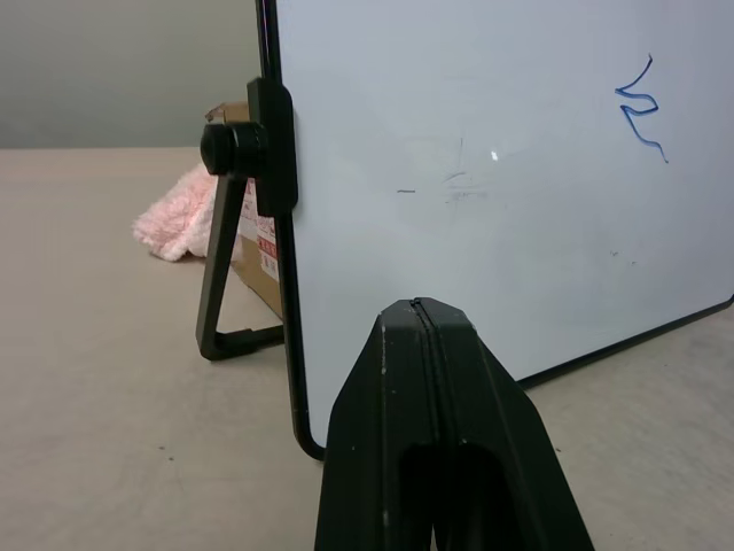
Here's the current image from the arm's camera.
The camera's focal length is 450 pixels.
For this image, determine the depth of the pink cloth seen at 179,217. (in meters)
0.302 m
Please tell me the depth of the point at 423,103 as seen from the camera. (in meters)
0.148 m
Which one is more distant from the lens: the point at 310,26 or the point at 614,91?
the point at 614,91
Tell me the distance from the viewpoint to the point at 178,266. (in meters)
0.296 m
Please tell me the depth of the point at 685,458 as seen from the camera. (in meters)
0.166 m
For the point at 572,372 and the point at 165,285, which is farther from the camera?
the point at 165,285
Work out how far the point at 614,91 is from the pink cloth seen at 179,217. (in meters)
0.259 m
